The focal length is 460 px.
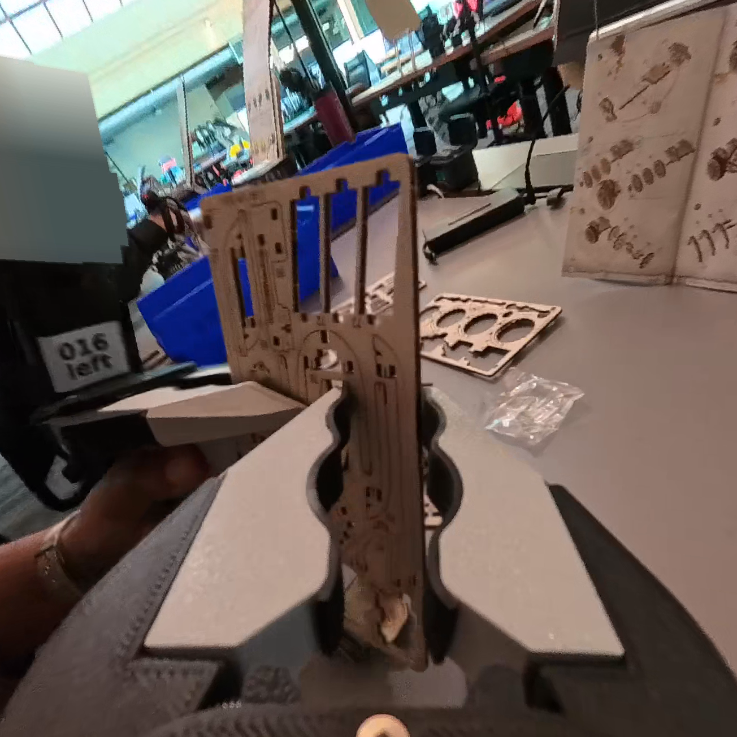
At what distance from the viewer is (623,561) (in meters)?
0.071

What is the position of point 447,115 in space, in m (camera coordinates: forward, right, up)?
(3.127, 0.518, 1.538)

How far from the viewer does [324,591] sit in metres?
0.067

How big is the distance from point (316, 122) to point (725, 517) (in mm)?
4990

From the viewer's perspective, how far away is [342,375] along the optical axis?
0.148 m

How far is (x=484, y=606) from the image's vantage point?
63 millimetres

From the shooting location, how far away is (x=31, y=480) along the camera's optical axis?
1154 millimetres

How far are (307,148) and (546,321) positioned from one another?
5.070 m

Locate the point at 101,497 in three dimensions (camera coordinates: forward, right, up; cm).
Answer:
(22.3, -13.1, -6.7)

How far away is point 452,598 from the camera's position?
2.58 inches

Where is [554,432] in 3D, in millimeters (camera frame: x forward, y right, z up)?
(290, 123, -46)

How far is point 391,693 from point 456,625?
18.6 cm

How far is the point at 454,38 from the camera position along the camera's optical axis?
236.9 centimetres

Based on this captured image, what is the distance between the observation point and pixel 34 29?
18.415 ft

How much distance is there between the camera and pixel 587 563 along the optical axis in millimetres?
70
